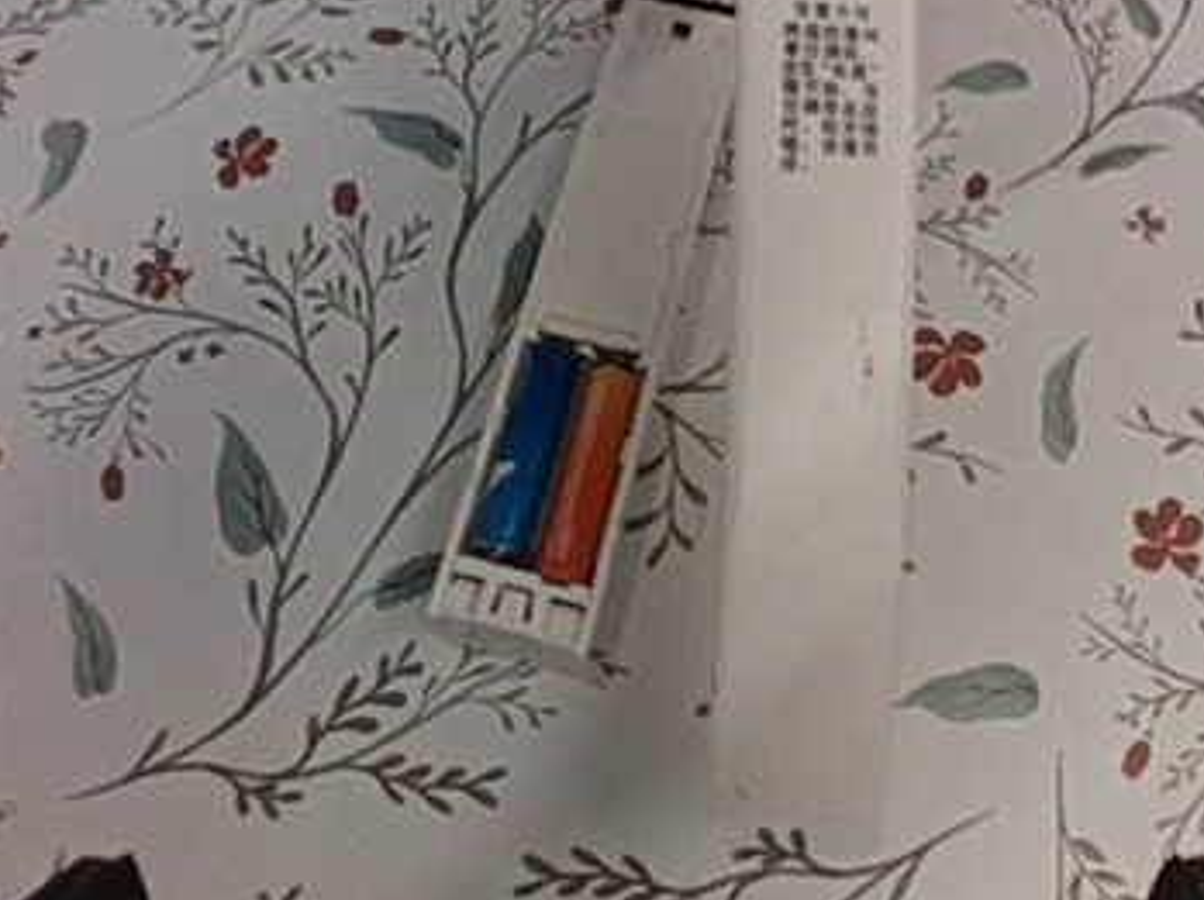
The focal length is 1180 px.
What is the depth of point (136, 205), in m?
0.26
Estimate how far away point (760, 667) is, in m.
0.17
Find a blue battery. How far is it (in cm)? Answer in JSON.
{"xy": [526, 463], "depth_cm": 21.4}
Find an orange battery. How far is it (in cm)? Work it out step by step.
Location: (588, 487)
Edge pixels: (562, 584), (617, 367)
Span in the image = √((617 - 562)² + (584 - 367)²) = 224 px
True span ≈ 4.3 cm
Depth = focal length × true span / span in the image = 1180 × 4.3 / 224 = 22.7 cm
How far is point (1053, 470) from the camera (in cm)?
24.2
